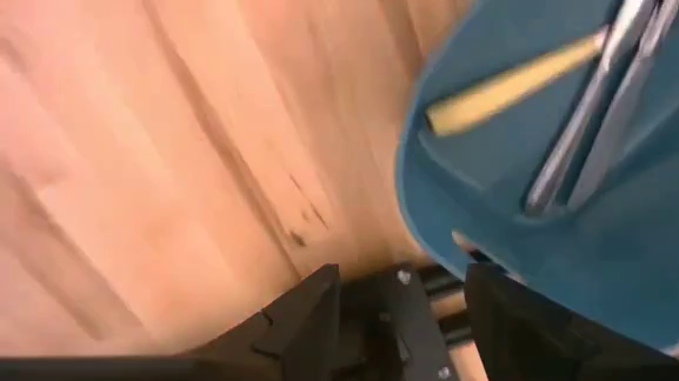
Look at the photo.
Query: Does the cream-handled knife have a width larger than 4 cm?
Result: no
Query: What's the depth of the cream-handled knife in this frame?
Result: 24.4 cm
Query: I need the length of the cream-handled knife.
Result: 11.7 cm
